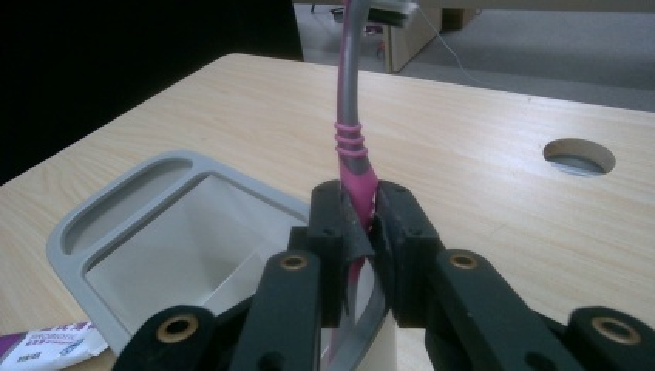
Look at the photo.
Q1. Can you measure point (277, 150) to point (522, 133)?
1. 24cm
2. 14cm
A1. 1

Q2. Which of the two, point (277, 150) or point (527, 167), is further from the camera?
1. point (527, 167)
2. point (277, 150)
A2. 2

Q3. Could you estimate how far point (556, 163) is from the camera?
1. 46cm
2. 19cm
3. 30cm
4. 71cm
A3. 3

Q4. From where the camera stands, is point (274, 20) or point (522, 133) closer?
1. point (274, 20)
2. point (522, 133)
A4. 2

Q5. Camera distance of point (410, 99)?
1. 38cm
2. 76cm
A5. 1

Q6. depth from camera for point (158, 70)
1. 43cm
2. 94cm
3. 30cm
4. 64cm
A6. 2

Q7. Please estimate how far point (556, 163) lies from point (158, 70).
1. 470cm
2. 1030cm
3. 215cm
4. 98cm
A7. 4

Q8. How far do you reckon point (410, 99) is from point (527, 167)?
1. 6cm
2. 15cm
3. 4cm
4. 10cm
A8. 2

